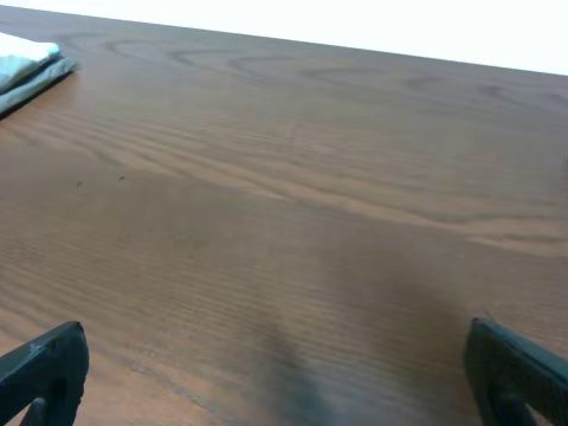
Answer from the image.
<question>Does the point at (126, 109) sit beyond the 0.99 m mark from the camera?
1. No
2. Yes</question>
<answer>1. No</answer>
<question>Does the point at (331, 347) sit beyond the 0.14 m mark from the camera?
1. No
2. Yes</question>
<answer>2. Yes</answer>
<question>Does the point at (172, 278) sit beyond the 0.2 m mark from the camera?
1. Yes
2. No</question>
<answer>1. Yes</answer>
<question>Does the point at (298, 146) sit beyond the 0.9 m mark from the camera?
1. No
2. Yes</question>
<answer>1. No</answer>
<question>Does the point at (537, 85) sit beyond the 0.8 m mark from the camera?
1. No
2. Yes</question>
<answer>1. No</answer>
